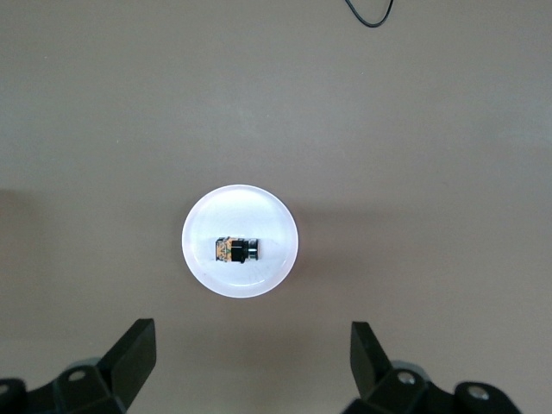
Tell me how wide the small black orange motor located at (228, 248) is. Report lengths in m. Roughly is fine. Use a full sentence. A gripper closing on the small black orange motor located at (228, 248) needs an opening of about 0.04 m.
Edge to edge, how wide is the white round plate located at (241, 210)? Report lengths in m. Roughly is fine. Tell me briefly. The white round plate located at (241, 210) measures 0.18 m across.
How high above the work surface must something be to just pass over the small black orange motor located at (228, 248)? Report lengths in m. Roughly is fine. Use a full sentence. The top of the small black orange motor located at (228, 248) is 0.03 m above the work surface.
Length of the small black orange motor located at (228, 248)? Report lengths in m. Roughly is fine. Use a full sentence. At its longest, the small black orange motor located at (228, 248) measures roughly 0.07 m.
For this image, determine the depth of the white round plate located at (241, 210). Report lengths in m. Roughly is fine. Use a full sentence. The estimated depth of the white round plate located at (241, 210) from the camera is 0.54 m.
